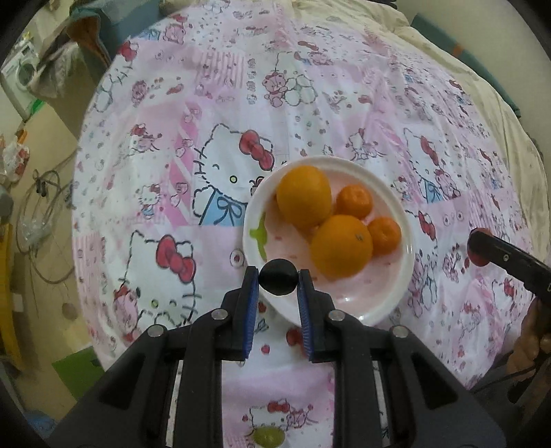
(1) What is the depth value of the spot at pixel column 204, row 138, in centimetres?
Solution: The spot at pixel column 204, row 138 sits about 23.1 centimetres away.
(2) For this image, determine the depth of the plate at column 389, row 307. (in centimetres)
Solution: Its depth is about 18.8 centimetres.
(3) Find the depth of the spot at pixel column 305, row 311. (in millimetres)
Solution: Looks like 85 millimetres.
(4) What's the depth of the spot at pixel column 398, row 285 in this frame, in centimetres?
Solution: It's roughly 20.2 centimetres from the lens.
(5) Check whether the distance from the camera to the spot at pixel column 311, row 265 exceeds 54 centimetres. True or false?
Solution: false
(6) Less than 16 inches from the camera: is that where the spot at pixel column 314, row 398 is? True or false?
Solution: true
